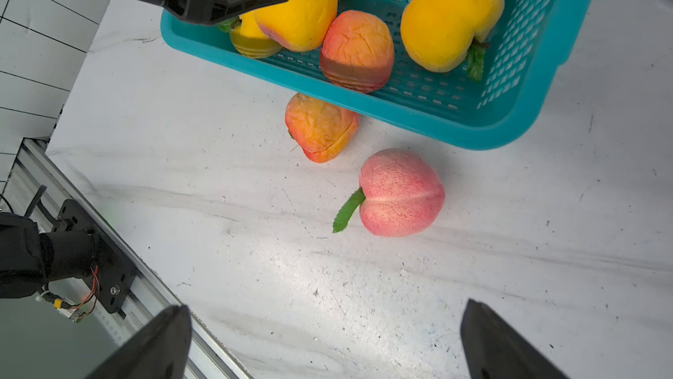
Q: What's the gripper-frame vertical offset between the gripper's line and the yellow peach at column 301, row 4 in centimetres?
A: up by 8.1 cm
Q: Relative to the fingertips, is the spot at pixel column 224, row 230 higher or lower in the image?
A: higher
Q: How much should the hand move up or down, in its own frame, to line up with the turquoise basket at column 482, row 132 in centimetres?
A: up by 1.6 cm
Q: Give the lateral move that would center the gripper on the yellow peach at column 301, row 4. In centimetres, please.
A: left by 2.2 cm
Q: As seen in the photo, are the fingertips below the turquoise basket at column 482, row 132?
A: yes
